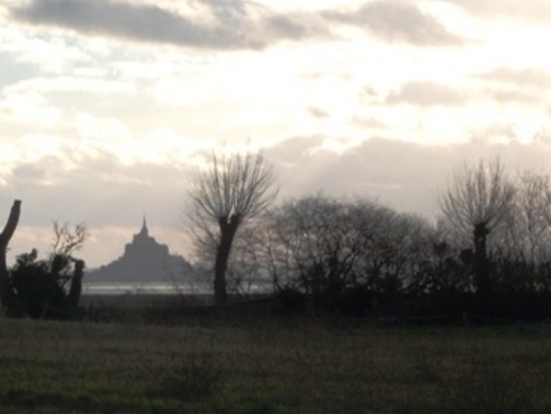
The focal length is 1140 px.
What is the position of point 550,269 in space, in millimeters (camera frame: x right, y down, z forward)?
(13418, 3076, 57322)

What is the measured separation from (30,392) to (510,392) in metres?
7.03

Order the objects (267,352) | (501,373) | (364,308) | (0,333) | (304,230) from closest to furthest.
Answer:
1. (501,373)
2. (267,352)
3. (0,333)
4. (364,308)
5. (304,230)

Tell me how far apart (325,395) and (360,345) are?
1364cm

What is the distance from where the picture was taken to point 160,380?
1853 cm

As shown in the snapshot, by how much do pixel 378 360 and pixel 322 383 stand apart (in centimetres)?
558

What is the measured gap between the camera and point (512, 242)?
2733 inches

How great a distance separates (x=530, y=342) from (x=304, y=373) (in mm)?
16981

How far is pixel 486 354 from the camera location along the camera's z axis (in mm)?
28395

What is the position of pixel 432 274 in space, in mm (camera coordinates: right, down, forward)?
(7941, 3417, 58881)

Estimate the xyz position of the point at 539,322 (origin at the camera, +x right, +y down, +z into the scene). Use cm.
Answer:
(1173, 515, 5209)

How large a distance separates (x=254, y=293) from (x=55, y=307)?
854 inches

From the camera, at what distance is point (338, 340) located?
33.1 metres

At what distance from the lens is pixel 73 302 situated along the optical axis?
51202 mm

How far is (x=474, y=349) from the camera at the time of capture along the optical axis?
30.5 m

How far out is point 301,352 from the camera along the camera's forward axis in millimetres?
26130

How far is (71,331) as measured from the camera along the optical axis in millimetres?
33934

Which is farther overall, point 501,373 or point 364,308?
point 364,308

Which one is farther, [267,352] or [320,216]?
[320,216]

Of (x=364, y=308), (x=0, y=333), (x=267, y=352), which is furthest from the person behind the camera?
(x=364, y=308)

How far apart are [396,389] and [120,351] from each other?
870 cm

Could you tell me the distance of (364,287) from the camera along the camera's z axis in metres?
59.4

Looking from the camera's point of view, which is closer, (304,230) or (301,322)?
(301,322)
